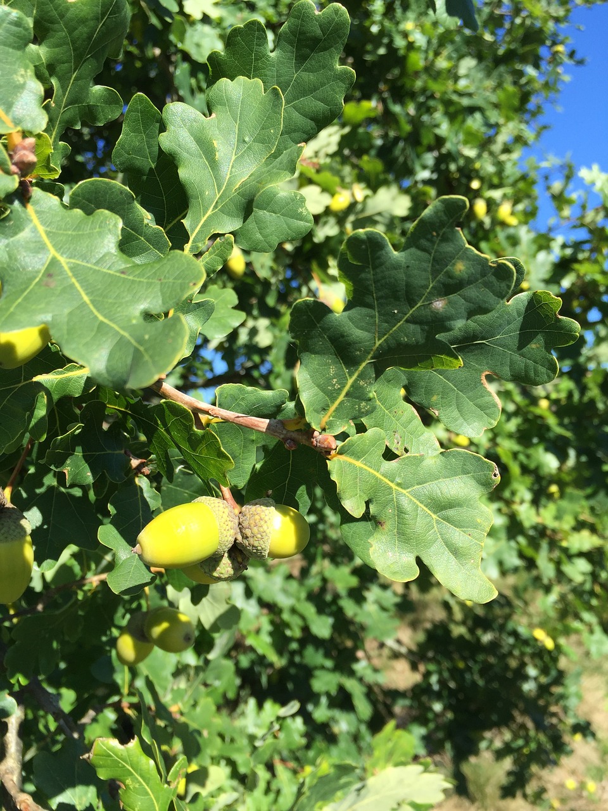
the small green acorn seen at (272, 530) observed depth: 25 centimetres.
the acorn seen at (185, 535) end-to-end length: 3 centimetres.
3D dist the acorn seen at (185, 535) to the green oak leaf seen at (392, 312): 8 centimetres.
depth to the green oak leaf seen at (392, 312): 24 centimetres.
